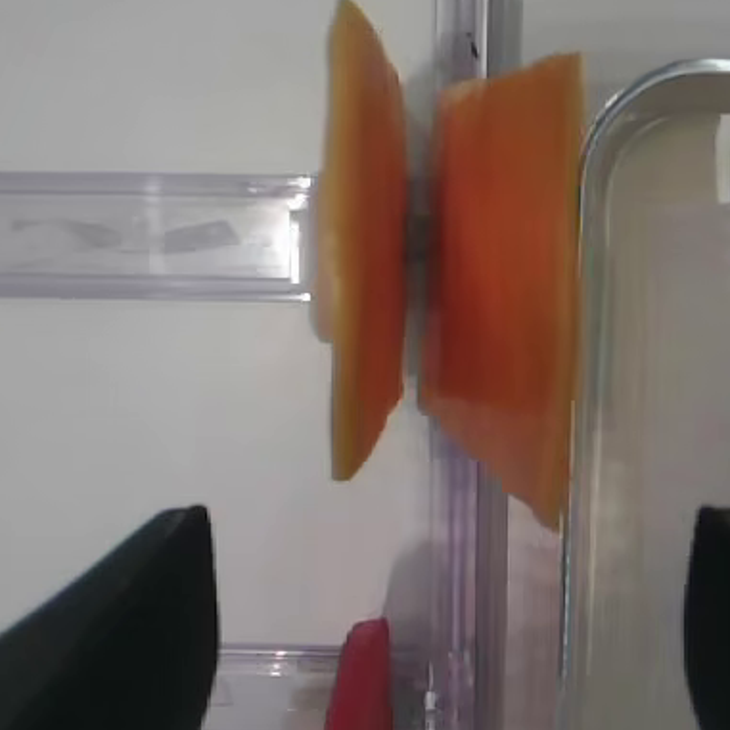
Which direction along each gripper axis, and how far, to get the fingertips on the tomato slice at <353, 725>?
Left by 0.8 in, down by 3.8 in, forward by 2.7 in
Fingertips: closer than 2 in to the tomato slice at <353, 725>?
No
